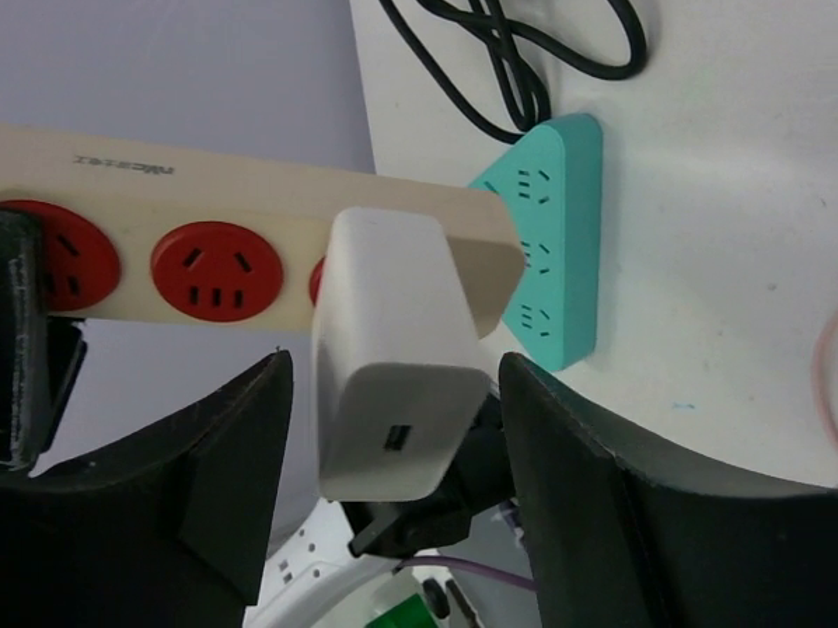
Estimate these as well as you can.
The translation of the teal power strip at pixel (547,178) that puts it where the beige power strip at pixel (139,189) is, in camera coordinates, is 14.3 centimetres to the left, 3.6 centimetres down and 15.3 centimetres back.
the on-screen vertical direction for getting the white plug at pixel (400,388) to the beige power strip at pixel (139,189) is up
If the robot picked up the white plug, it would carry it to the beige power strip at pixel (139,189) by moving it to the left in the frame.
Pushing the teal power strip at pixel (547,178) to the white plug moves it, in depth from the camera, closer
